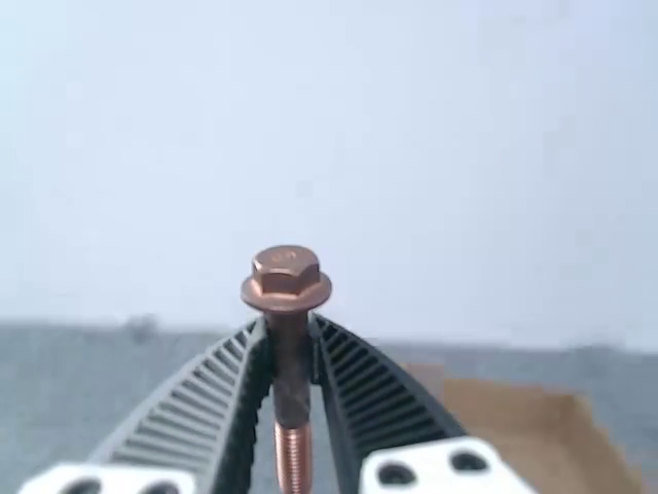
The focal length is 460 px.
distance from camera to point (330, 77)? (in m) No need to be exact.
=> Somewhere near 0.44 metres.
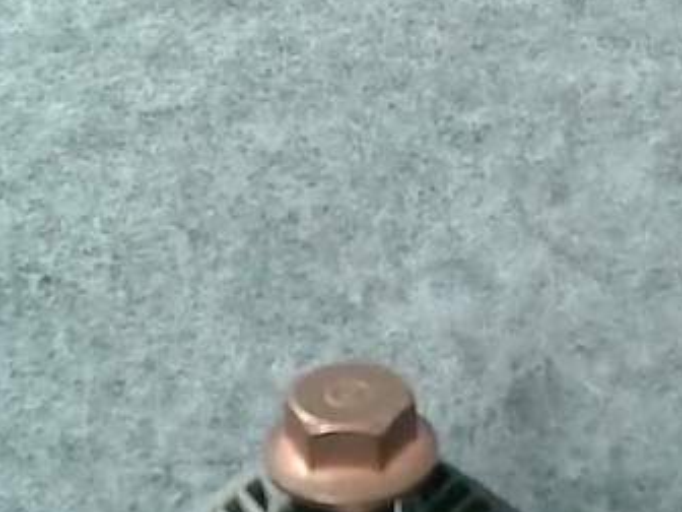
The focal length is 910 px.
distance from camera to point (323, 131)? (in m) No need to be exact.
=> Somewhere near 0.21 metres.
